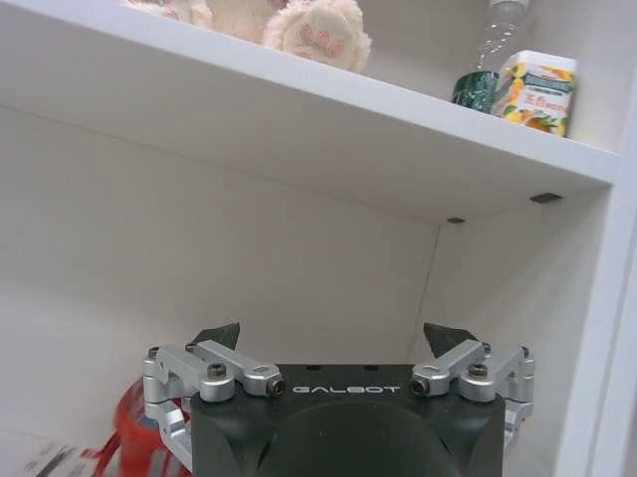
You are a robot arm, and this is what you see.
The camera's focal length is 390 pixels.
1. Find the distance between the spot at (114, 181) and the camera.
41.9 cm or so.
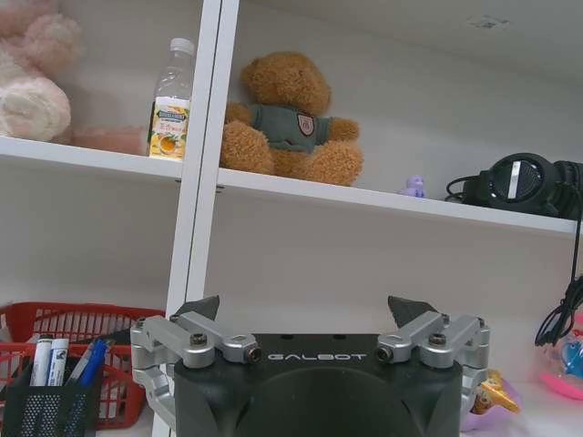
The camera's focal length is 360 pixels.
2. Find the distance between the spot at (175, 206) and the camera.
61.0 cm or so.
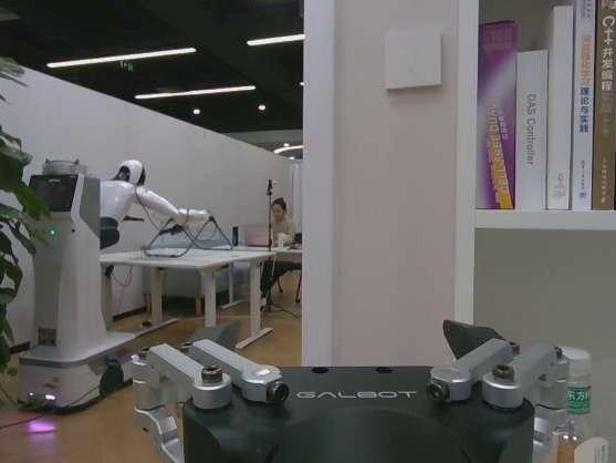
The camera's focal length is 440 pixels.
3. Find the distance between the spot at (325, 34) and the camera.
69.9 cm or so.
